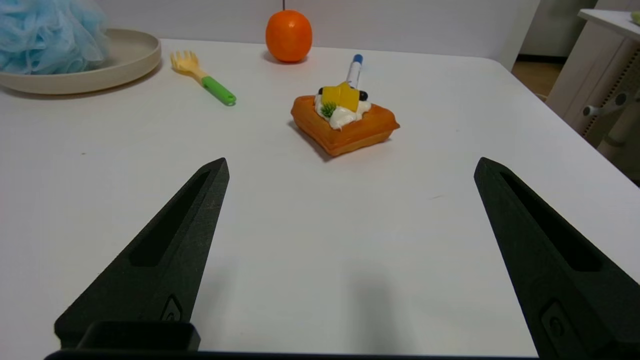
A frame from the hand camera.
Input: How far from pixel (285, 162) is pixel (446, 333) (centimeters)? Answer in JSON.
Output: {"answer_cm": 20.6}
Input: How far from pixel (65, 198) is pixel (492, 16) (centimeters)? Answer in JSON.
Output: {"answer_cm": 68.7}
Input: How far from pixel (30, 55) is pixel (102, 51) (centimeters)? Answer in JSON.
Output: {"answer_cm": 8.1}
Input: Pixel (65, 198) or pixel (492, 16): which one is nearer the camera? Answer in JSON.
Output: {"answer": "pixel (65, 198)"}
